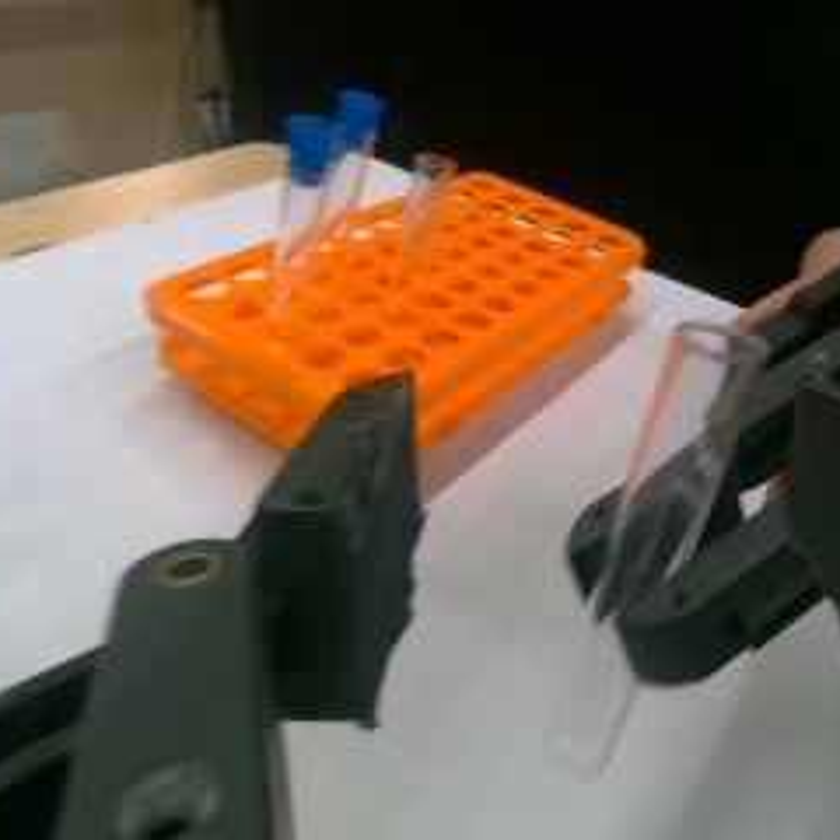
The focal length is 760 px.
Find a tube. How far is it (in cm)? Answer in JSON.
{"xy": [715, 355], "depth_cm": 11.7}
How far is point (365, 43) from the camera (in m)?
1.31
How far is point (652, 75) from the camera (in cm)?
104.4
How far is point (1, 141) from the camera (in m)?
2.04
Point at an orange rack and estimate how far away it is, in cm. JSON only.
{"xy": [519, 285], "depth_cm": 36.8}
